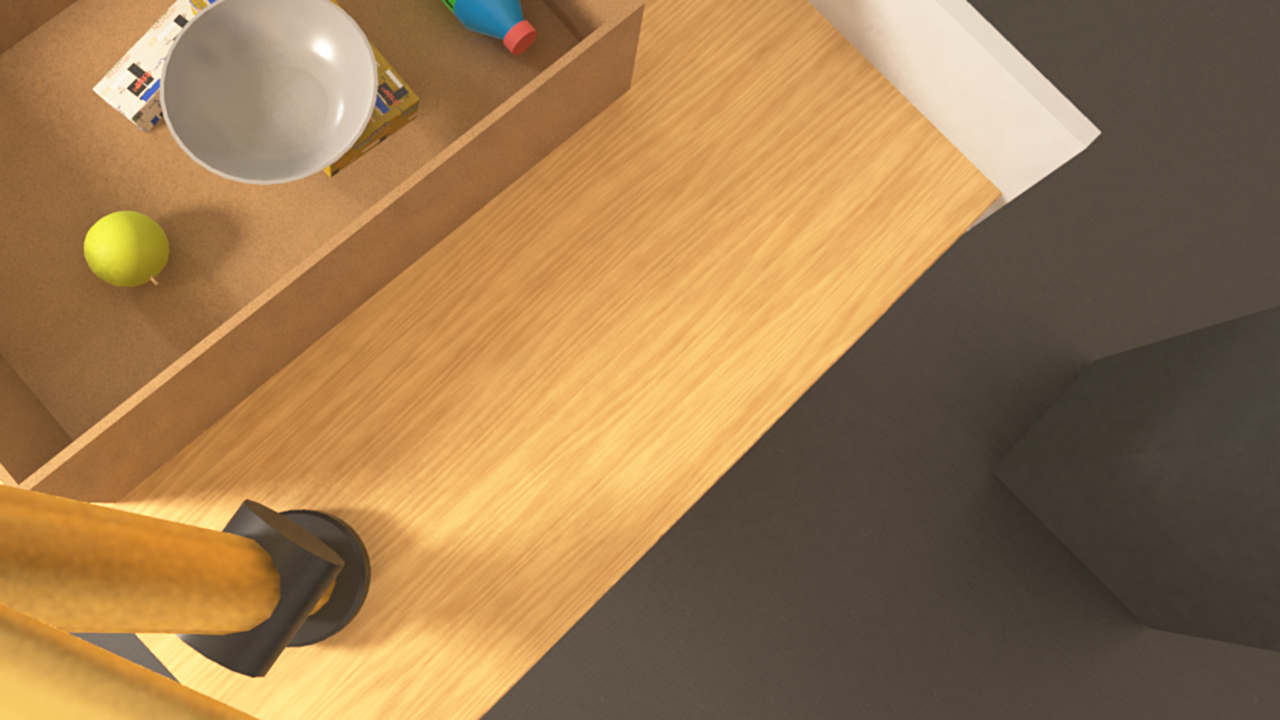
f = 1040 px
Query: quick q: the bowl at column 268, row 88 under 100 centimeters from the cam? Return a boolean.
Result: true
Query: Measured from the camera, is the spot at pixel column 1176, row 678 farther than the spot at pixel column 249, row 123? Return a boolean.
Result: true
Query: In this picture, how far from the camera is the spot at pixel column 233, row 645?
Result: 71.8 centimeters
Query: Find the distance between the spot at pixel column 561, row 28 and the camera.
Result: 100.6 centimeters
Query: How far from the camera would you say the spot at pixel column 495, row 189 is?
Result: 95.8 centimeters
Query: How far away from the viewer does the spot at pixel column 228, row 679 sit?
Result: 89.5 centimeters
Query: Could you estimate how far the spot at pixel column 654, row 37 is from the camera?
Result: 101.5 centimeters
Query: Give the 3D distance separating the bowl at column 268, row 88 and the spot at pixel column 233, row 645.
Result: 44.3 centimeters
